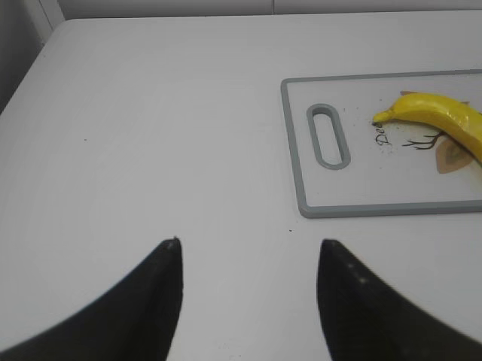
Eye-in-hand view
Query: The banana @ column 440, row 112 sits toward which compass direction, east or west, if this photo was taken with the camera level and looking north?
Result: east
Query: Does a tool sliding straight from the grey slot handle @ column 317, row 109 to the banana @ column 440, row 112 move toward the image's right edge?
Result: yes
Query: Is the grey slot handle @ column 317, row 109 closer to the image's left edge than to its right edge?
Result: no
